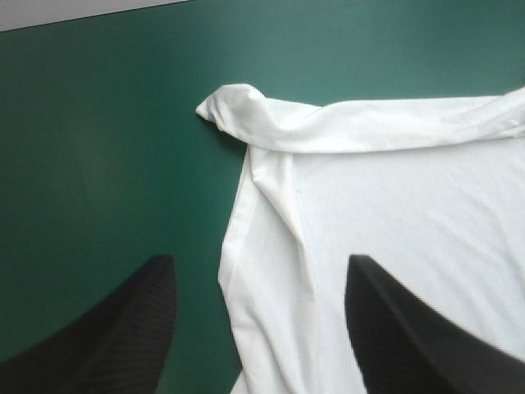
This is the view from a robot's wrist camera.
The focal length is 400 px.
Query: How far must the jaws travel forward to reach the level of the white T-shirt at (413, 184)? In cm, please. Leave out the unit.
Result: 30.3
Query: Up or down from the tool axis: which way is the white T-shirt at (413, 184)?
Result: down
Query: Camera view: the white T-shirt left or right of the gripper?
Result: right
